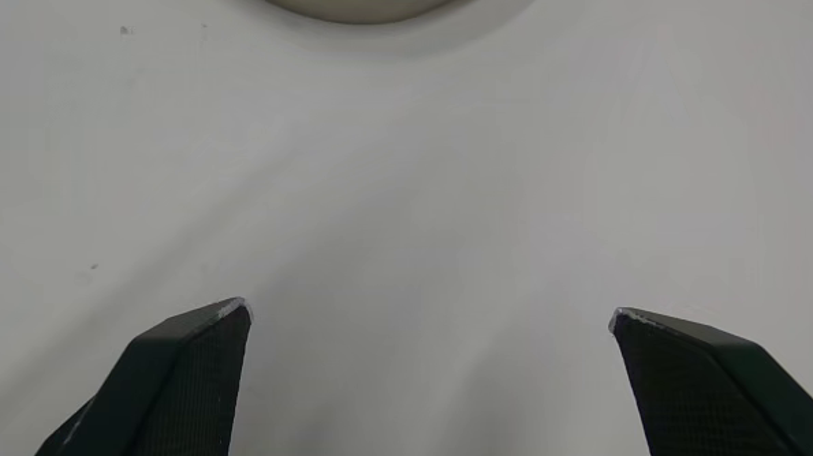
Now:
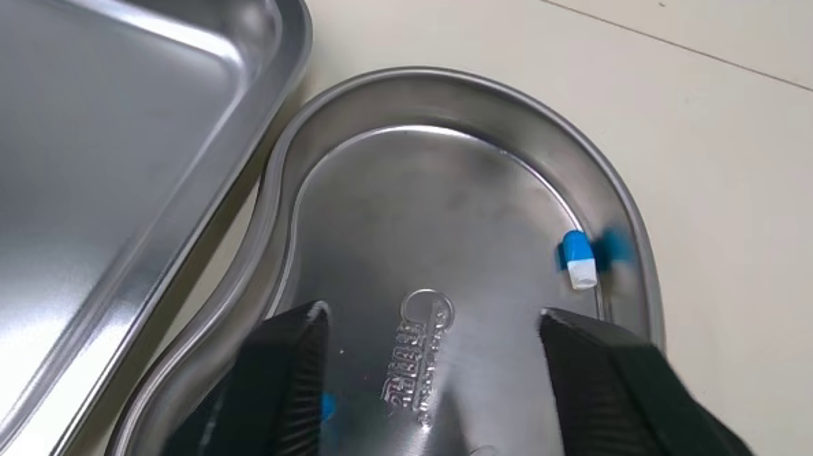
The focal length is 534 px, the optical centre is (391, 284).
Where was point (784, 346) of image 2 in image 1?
out of view
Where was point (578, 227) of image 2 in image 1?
out of view
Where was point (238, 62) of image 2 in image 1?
out of view
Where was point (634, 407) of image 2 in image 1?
on the gripper
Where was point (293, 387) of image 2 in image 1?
on the gripper
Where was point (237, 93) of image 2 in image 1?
out of view
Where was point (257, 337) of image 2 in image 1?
on the gripper
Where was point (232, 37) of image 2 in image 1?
out of view
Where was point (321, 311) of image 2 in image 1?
on the gripper
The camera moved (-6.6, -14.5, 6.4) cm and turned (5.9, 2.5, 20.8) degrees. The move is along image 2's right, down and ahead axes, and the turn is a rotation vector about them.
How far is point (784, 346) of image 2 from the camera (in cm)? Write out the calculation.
Match in image 1: out of view, so can't triangulate
Estimated depth ~ 16.3 cm
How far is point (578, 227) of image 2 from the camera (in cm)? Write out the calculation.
Match in image 1: out of view, so can't triangulate
Estimated depth ~ 17.1 cm
